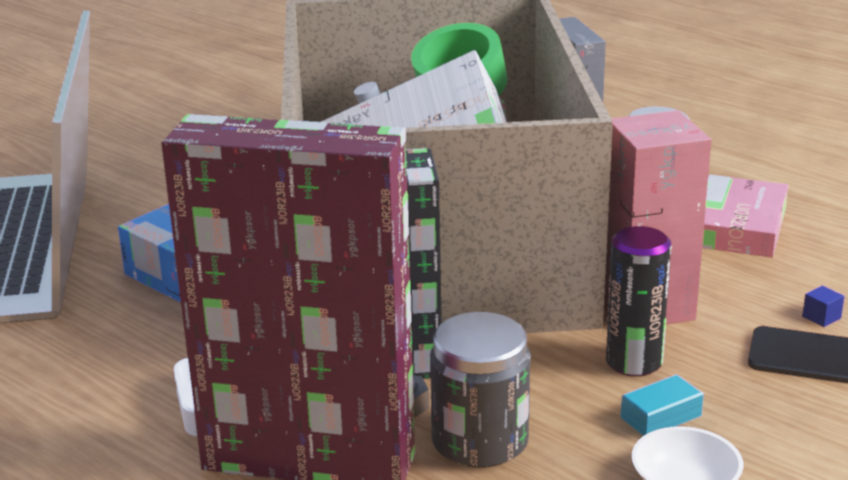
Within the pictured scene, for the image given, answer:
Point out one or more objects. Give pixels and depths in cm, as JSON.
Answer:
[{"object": "jar", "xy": [480, 389], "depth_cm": 108.0}, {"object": "block", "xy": [823, 306], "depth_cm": 130.0}]

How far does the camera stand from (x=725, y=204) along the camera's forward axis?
1.483m

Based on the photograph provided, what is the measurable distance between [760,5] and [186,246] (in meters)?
1.428

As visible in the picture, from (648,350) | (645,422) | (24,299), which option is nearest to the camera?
(645,422)

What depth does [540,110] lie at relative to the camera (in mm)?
1574

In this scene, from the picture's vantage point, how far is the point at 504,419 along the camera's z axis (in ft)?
3.607

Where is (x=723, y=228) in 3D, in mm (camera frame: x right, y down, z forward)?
(322, -12, 1438)

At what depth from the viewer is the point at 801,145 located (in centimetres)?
169.3

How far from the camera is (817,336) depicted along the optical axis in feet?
4.197

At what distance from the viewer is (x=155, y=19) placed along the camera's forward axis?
2191 mm

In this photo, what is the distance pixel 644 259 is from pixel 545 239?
11.9 centimetres

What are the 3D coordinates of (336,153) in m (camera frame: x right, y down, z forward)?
(-0.063, -0.062, 0.963)

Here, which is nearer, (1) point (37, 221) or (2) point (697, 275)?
(2) point (697, 275)

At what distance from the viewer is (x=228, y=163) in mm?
985

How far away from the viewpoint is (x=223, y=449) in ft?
3.651

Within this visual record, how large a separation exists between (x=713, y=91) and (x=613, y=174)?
634 mm

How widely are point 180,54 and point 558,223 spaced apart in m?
0.965

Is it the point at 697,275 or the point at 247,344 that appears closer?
the point at 247,344
